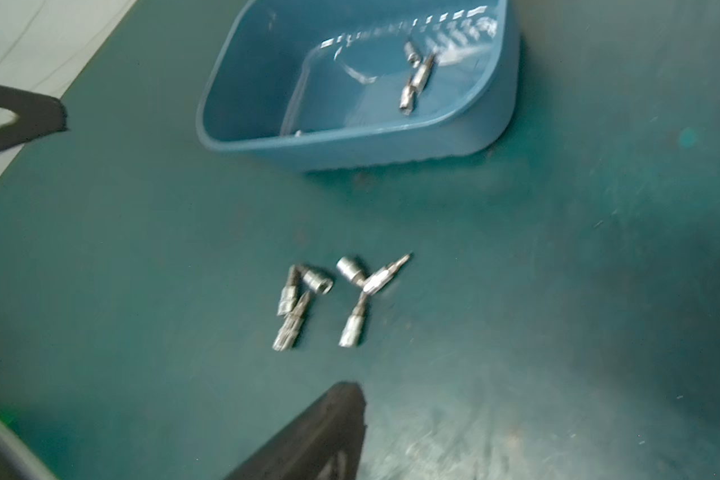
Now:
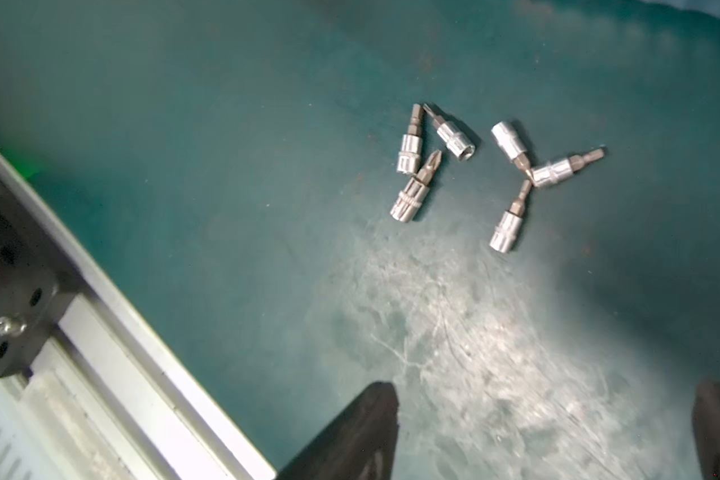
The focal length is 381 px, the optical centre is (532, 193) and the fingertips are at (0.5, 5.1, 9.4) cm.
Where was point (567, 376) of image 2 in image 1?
[404, 425]
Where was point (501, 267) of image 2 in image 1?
[354, 360]
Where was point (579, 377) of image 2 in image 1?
[412, 422]
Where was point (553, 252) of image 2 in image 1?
[387, 335]
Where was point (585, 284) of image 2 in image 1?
[410, 349]
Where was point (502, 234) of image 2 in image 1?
[349, 332]
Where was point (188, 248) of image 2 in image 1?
[131, 434]
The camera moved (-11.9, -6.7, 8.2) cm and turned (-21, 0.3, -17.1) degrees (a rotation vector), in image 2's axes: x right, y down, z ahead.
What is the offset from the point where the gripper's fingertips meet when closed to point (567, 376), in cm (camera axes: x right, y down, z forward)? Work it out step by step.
Same point in image 1: (404, 425)
Lens distortion: small
Without the rotation = (404, 425) rotated by (21, -0.3, 17.1) degrees = (381, 224)
Shift in x = 381 - 567 = -186 px
Pixels from centre = 381 - 532 = -151 px
Depth = (focal length × move right - pixels from centre × move ahead) / shift = (381 × (-11.9) - (-151) × 8.2) / (-186) = (-4533.9 - (-1238.2)) / (-186) = -3295.7 / (-186) = 17.7 cm
Right of the camera ≈ 1.6 cm
Down from the camera ≈ 7.9 cm
From the fingertips = (right, down, depth) - fingertips = (1.6, 7.9, 17.7) - (0.5, 5.1, 9.4) = (1.1, 2.8, 8.3) cm
Between the fingers? no
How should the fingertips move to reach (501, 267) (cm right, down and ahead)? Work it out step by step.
Same point in image 1: (354, 360)
Lens distortion: small
Without the rotation = (354, 360) rotated by (21, -0.3, 17.1) degrees = (344, 158)
Shift in x = 344 - 501 = -157 px
Pixels from centre = 344 - 532 = -188 px
Depth = (focal length × move right - pixels from centre × move ahead) / shift = (381 × (-11.9) - (-188) × 8.2) / (-157) = (-4533.9 - (-1541.6)) / (-157) = -2992.3 / (-157) = 19.1 cm
Right of the camera ≈ -1.5 cm
Down from the camera ≈ 3.4 cm
From the fingertips = (right, down, depth) - fingertips = (-1.5, 3.4, 19.1) - (0.5, 5.1, 9.4) = (-2.0, -1.7, 9.7) cm
Between the fingers? no
